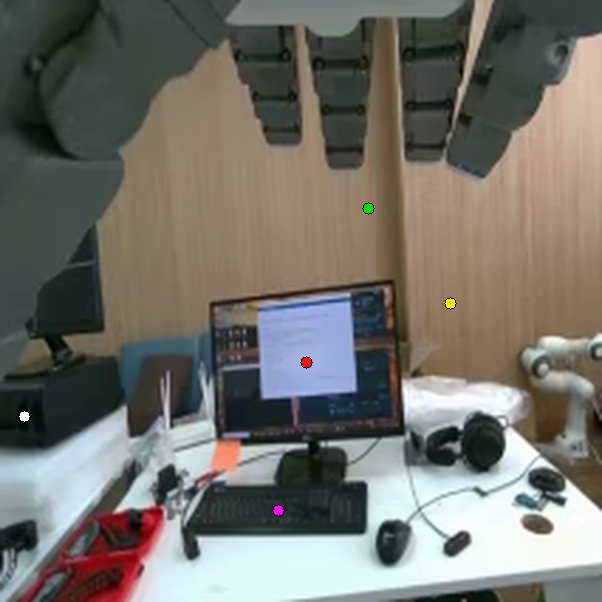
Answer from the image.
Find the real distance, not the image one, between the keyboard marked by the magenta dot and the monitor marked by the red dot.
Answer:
30 cm
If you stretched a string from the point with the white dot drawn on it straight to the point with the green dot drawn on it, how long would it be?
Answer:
210 cm
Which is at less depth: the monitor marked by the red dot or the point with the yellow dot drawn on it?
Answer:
the monitor marked by the red dot
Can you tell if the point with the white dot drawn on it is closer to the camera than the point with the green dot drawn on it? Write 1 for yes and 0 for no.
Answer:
1
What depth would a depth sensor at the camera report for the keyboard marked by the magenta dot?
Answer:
95 cm
